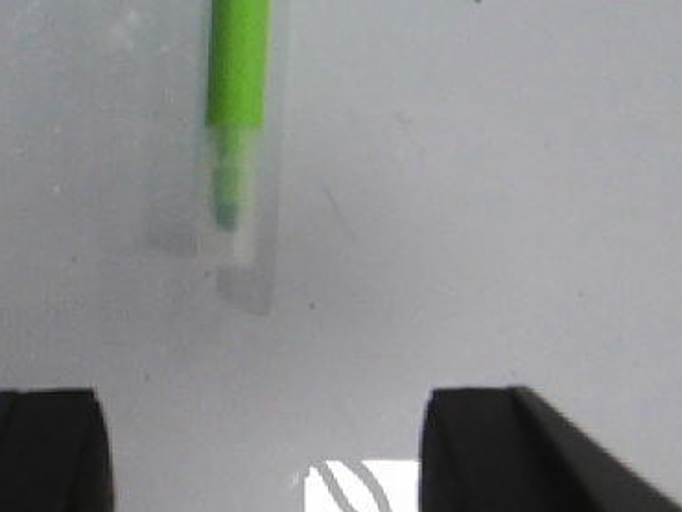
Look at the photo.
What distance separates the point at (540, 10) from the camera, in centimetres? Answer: Around 26 centimetres
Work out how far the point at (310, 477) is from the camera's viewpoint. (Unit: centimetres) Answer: Around 25 centimetres
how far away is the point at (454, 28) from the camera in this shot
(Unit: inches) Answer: Around 10 inches
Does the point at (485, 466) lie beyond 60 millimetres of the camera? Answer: Yes
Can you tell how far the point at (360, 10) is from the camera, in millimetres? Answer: Around 252 millimetres
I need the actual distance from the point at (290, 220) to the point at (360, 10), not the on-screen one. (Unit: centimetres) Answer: Around 6 centimetres
